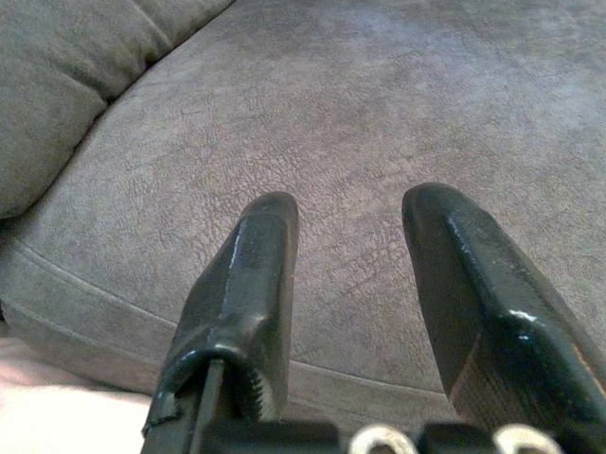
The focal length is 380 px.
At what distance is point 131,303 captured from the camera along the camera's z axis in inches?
8.78

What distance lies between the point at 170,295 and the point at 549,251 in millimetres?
210

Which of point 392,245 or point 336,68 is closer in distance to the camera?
point 392,245

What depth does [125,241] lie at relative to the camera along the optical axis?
0.737 ft

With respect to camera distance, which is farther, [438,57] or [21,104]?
[438,57]

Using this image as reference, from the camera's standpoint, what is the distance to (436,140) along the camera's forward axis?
23.7 centimetres

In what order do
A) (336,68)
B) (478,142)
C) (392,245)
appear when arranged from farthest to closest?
1. (336,68)
2. (478,142)
3. (392,245)

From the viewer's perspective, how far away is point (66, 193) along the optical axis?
239mm

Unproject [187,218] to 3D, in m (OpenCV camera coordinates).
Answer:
(-0.068, 0.001, 0.224)

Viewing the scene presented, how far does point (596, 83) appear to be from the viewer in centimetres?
27.3

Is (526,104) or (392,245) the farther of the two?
(526,104)

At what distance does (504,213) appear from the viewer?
0.213m

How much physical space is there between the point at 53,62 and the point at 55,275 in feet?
0.435

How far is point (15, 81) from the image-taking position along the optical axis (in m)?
0.218

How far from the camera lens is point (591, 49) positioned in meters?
0.309

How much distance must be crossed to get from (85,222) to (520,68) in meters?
0.318

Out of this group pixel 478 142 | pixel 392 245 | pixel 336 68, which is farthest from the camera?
pixel 336 68

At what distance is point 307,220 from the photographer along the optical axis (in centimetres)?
21.8

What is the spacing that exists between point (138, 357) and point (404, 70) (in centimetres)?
27.0

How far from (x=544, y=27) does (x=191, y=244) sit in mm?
351

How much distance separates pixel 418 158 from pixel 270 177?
90mm

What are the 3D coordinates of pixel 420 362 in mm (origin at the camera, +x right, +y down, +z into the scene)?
(63, 78, 202)

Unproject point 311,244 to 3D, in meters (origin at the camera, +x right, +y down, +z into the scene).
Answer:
(0.005, 0.015, 0.213)
